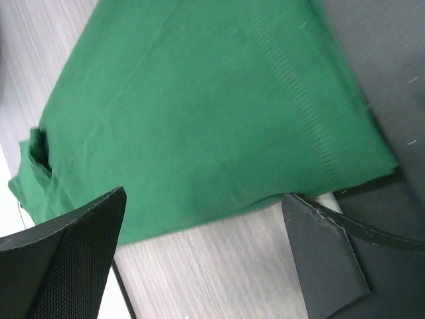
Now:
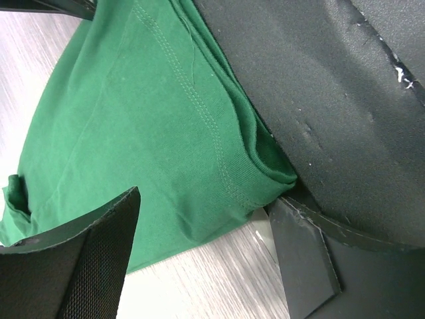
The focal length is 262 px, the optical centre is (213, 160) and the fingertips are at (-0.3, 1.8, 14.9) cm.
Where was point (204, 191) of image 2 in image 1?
[268, 156]
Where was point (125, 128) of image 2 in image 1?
[177, 83]
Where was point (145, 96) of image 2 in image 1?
[207, 47]
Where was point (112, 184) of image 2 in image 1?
[151, 144]
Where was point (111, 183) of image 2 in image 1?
[150, 142]
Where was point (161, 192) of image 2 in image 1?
[209, 155]
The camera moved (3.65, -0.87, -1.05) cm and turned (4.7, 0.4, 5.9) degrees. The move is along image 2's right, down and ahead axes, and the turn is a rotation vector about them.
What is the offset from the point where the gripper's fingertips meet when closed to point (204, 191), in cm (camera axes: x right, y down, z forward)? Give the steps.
Match in image 1: (268, 156)
Lens distortion: small
With the camera's turn undone = (268, 156) rotated by (-4.7, -0.4, -5.9) degrees = (267, 172)
Parallax in x = 267 − 204 = 63 px
Pixels from centre = 267 − 213 = 54 px
Depth = (focal length × move right − pixels from centre × move ahead) ÷ parallax = (262 × 3.65 − 54 × (-1.05)) ÷ 63 = (956.3 − (-56.7)) ÷ 63 = 1013 ÷ 63 = 16.1 cm
Right of the camera = (x − centre x) × depth ÷ focal length = (204 − 213) × 16.1 ÷ 262 = -0.6 cm
Down from the camera = (y − centre y) × depth ÷ focal length = (191 − 160) × 16.1 ÷ 262 = 1.9 cm
From the fingertips = (right, down, depth) − fingertips = (-0.6, 1.9, 16.1) − (-0.3, 1.8, 14.9) = (-0.3, 0.1, 1.2) cm
Between the fingers? maybe
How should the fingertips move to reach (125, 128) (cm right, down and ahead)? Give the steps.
Match in image 1: (177, 83)
Lens distortion: small
With the camera's turn undone = (177, 83) rotated by (-4.7, -0.4, -5.9) degrees = (169, 110)
Parallax in x = 169 − 125 = 44 px
Pixels from centre = 169 − 213 = -44 px
Depth = (focal length × move right − pixels from centre × move ahead) ÷ parallax = (262 × 3.65 − (-44) × (-1.05)) ÷ 44 = (956.3 − 46.2) ÷ 44 = 910.1 ÷ 44 = 20.7 cm
Right of the camera = (x − centre x) × depth ÷ focal length = (125 − 213) × 20.7 ÷ 262 = -7.0 cm
Down from the camera = (y − centre y) × depth ÷ focal length = (128 − 160) × 20.7 ÷ 262 = -2.5 cm
From the fingertips = (right, down, depth) − fingertips = (-7.0, -2.5, 20.7) − (-0.3, 1.8, 14.9) = (-6.7, -4.3, 5.8) cm
Between the fingers? no
